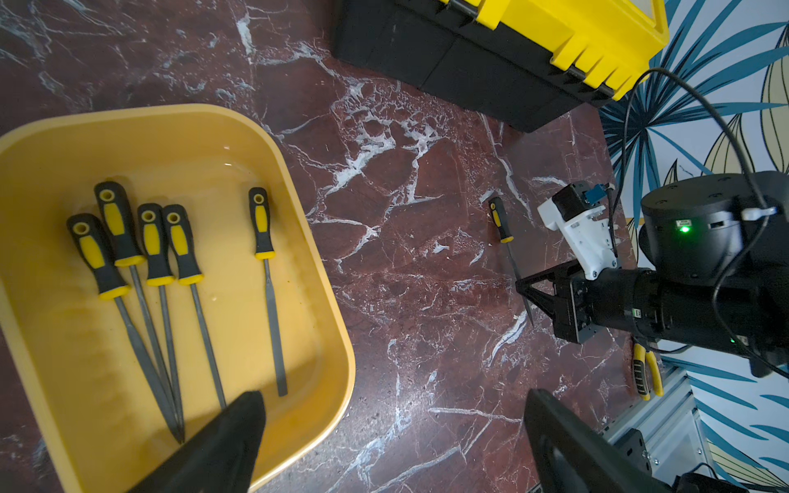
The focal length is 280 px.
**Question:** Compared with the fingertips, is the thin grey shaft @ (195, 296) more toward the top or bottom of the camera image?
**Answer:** top

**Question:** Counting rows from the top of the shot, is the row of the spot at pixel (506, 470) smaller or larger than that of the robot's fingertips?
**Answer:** larger

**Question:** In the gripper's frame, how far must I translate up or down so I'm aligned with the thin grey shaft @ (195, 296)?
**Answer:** down: 2.0 inches

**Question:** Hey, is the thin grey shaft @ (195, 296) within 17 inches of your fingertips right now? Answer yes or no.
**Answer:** yes

